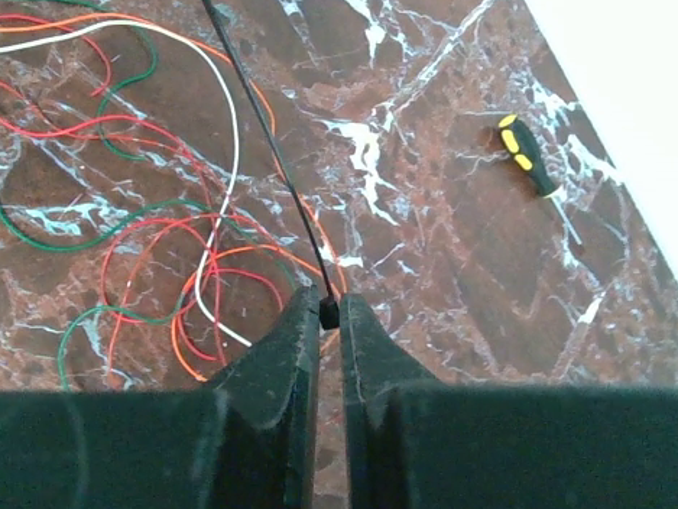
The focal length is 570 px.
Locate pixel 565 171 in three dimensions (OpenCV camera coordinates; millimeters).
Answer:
(225, -83, 560)

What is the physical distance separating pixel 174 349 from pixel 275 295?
7.3 cm

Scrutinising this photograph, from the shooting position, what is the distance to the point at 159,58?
1.163ft

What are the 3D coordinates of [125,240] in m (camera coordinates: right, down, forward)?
(-0.123, -0.008, 0.326)

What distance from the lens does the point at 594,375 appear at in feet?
1.738

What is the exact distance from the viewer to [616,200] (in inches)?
23.59

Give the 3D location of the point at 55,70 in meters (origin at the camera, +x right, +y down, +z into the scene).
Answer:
(-0.163, -0.106, 0.319)

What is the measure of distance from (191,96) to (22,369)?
0.619 feet

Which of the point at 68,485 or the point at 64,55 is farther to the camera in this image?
the point at 64,55

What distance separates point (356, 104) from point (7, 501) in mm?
423

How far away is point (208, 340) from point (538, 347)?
11.63 inches

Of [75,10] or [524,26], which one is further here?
[524,26]

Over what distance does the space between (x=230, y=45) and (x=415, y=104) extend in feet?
0.541

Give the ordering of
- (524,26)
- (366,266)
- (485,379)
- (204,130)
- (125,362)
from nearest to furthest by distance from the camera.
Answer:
(125,362)
(204,130)
(366,266)
(485,379)
(524,26)

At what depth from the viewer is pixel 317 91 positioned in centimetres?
41.5

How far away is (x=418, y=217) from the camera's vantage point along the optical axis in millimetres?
447

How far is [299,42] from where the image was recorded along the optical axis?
1.360ft

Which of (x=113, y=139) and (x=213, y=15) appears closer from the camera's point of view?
(x=113, y=139)

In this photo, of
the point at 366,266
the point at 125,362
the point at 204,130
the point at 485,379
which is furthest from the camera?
the point at 485,379

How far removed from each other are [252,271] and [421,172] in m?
0.171

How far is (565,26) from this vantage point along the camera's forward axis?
1.919 ft

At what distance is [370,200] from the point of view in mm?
425

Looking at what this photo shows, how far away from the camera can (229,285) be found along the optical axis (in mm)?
355
